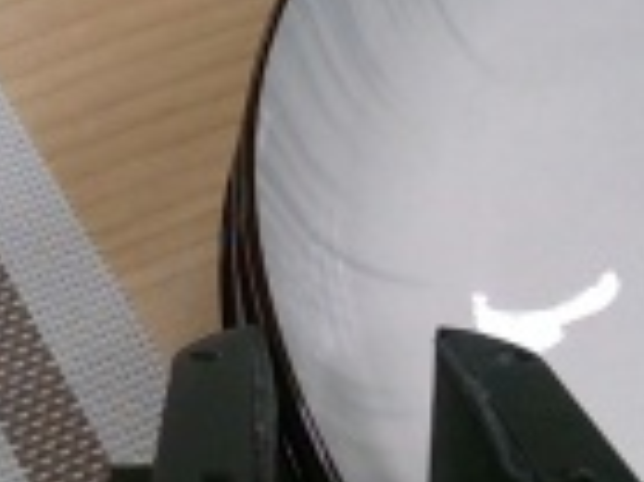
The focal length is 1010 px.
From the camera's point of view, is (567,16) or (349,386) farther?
(567,16)

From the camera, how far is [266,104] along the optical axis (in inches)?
4.94

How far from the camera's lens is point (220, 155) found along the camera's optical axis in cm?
17.7

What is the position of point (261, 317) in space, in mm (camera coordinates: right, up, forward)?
(-6, -8, 100)

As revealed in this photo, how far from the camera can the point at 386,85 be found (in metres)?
0.158

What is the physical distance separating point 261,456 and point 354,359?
5.1 cm

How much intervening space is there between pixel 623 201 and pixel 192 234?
0.238 ft

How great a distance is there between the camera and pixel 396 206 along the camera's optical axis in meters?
0.153

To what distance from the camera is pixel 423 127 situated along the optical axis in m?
0.165

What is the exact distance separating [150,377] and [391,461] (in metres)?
0.043

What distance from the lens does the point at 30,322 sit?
15.0cm

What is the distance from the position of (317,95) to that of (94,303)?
4.7 centimetres

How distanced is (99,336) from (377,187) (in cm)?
4.7

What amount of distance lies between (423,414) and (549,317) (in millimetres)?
35

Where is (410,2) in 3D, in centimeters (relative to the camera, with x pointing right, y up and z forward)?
(1.3, 3.6, 16.2)

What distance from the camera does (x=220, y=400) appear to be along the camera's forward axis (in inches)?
3.32

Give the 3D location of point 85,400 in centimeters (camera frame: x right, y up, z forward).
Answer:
(-3.5, -2.3, 14.4)

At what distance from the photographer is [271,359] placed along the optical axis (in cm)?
9.6

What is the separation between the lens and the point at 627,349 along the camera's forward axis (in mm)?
158

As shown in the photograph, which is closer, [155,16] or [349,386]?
[349,386]
